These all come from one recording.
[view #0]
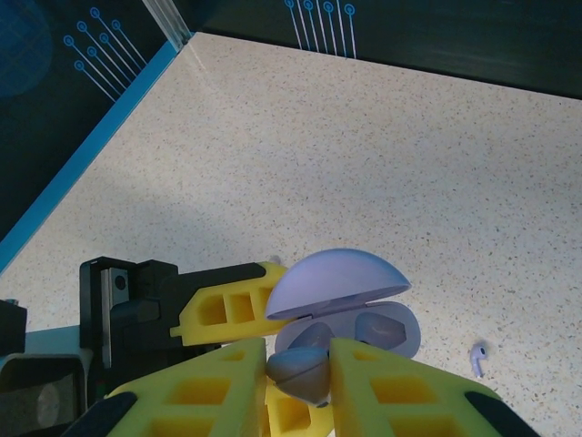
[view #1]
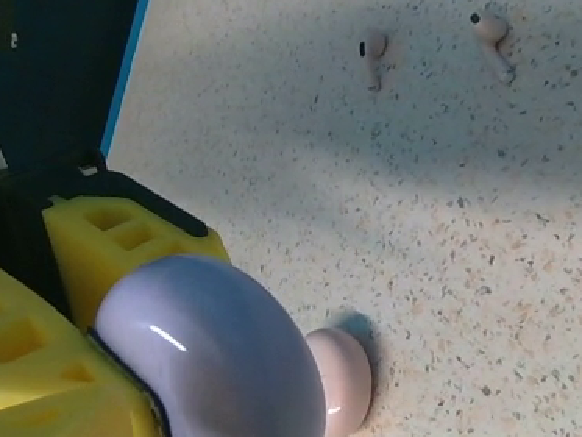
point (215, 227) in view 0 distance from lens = 53.1 centimetres.
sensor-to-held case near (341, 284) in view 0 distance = 10.6 centimetres.
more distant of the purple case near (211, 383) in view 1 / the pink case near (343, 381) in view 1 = The pink case.
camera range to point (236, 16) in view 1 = 47.5 centimetres.
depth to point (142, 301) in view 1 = 10.5 centimetres.
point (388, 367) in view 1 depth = 26.6 centimetres.
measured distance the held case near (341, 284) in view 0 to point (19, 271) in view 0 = 69.4 centimetres.
